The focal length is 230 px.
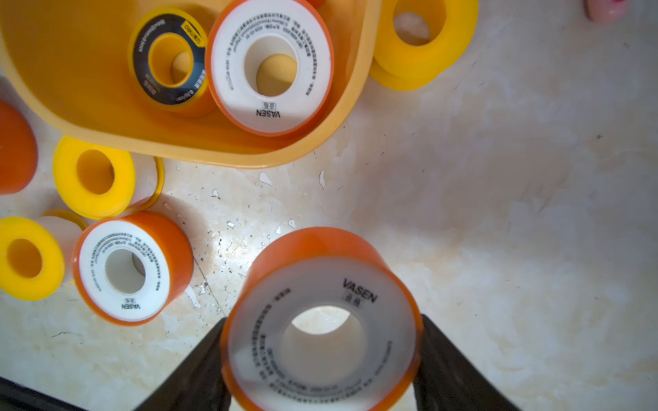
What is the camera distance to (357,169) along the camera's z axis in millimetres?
159

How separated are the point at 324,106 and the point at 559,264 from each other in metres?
0.188

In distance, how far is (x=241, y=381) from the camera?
7.2 cm

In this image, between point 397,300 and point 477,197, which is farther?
point 477,197

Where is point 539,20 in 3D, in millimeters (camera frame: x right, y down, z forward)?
(132, -101, 139)

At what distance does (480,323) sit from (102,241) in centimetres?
27.2

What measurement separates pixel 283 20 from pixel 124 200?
0.477 ft

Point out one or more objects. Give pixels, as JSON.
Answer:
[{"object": "white-faced spool", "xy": [321, 256]}]

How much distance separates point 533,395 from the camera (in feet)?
0.563

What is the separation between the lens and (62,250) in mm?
163

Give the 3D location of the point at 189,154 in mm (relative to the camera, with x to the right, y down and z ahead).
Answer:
(-57, -18, 99)

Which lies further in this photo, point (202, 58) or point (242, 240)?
point (242, 240)

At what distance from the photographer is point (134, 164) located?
14.8cm

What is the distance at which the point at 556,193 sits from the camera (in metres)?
0.151

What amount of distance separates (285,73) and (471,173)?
0.449ft

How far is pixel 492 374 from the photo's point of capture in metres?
0.172

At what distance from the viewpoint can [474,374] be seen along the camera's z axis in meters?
0.065
